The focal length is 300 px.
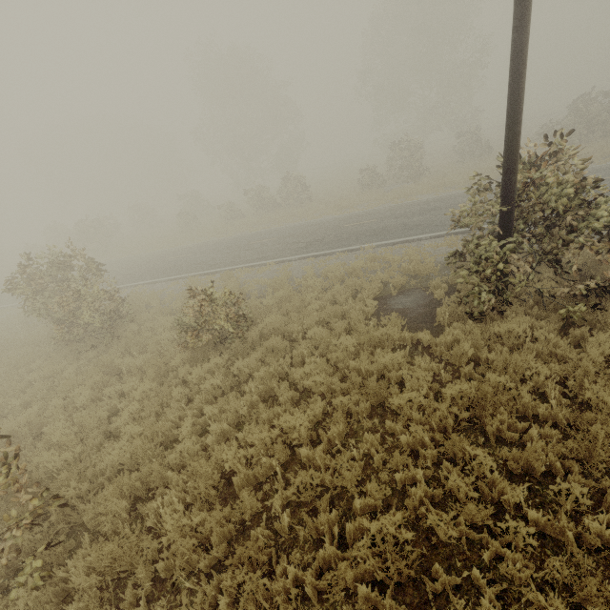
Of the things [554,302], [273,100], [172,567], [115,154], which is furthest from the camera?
[115,154]

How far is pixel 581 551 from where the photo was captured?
3488mm

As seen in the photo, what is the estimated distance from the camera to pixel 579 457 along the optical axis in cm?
435

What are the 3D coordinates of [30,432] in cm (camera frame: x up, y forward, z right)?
(-312, 747, -674)

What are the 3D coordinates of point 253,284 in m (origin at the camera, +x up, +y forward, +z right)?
(0.87, 13.01, -2.22)

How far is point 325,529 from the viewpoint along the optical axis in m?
4.03

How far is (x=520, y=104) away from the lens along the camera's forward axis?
214 inches

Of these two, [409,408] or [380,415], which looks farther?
[380,415]

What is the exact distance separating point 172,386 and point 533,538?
7257mm

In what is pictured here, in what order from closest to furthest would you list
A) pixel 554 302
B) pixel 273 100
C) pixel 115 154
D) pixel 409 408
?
1. pixel 409 408
2. pixel 554 302
3. pixel 273 100
4. pixel 115 154

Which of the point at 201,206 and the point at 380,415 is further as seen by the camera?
the point at 201,206

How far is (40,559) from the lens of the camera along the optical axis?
4312 millimetres

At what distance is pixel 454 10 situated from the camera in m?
28.9

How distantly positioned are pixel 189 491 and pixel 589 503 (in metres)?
5.55

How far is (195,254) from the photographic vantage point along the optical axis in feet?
62.7

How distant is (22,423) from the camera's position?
294 inches

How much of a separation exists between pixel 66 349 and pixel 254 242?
35.4 ft

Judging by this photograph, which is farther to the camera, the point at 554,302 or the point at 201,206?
the point at 201,206

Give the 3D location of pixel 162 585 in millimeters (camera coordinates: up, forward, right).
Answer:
(-3839, 4172, -1949)

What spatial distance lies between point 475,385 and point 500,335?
8.84 feet

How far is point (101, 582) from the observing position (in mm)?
4312

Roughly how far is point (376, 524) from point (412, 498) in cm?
64

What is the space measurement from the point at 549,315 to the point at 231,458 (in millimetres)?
7465
